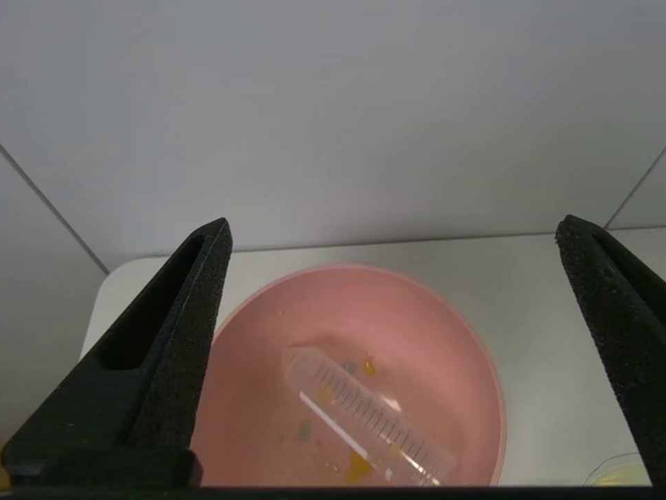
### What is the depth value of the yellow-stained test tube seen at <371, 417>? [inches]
Around 10.6 inches.

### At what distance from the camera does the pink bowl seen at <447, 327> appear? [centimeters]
Around 23.5 centimeters.

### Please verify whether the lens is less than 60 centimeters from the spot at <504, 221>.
Yep.

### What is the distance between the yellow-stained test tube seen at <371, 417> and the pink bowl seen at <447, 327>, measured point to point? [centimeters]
7.9 centimeters or so.

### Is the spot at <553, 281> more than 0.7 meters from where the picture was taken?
Nope.

